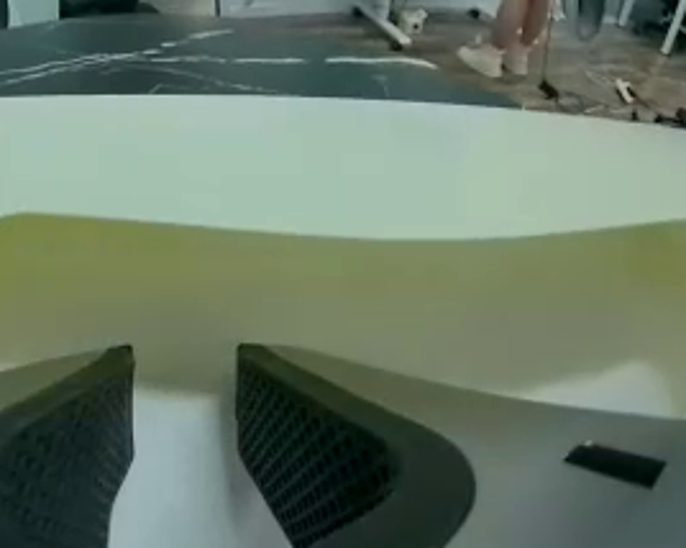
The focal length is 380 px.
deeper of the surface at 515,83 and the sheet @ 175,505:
The surface at 515,83
